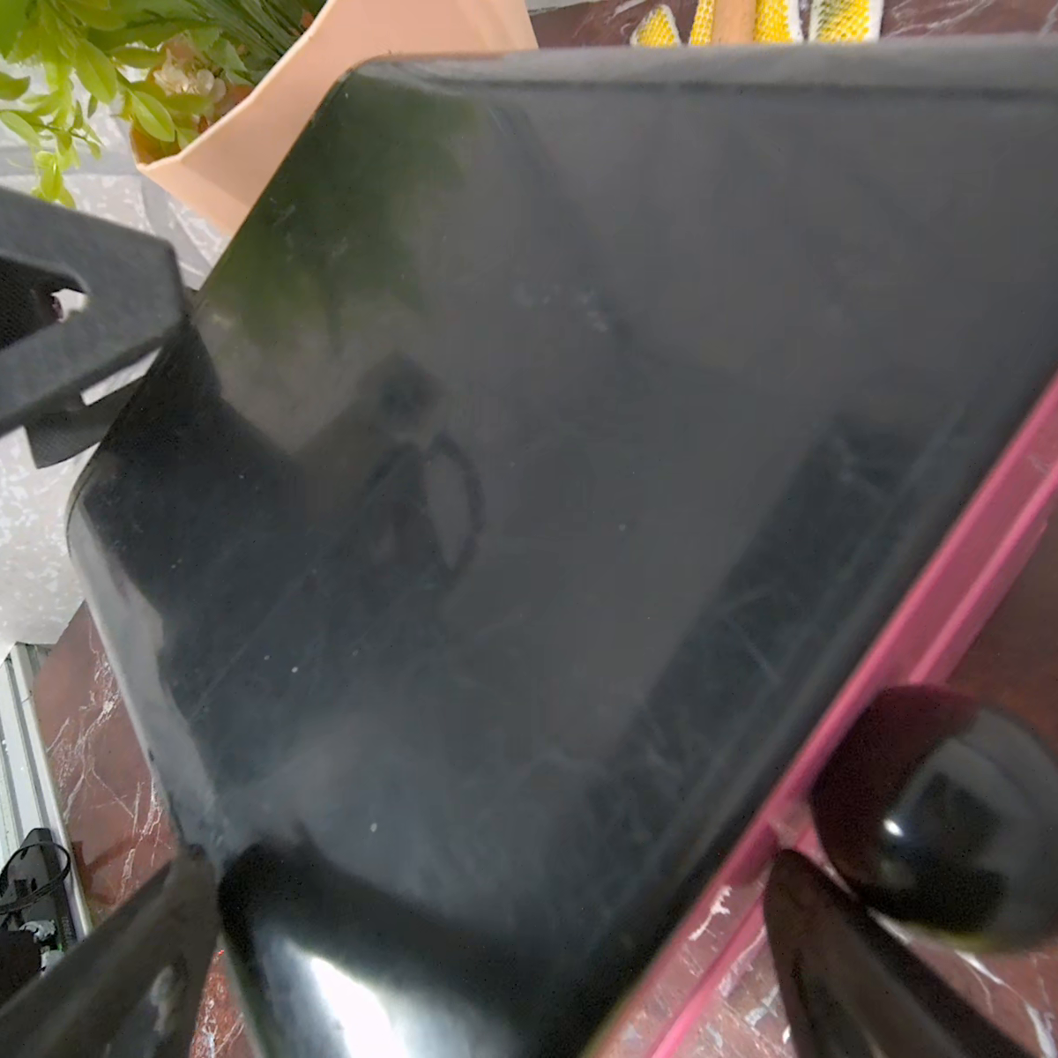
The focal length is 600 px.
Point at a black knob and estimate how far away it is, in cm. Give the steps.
Pixel: (952, 809)
Edge pixels: (911, 924), (1015, 717)
Apparent size = sqrt((1015 - 911)**2 + (924 - 717)**2) = 232 px
Actual size ~ 2.7 cm
Distance from the camera = focal length * actual size / apparent size = 600 * 2.7 / 232 = 7.0 cm
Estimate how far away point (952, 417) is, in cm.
6.7
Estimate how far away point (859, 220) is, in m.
0.08
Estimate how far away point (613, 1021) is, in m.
0.07
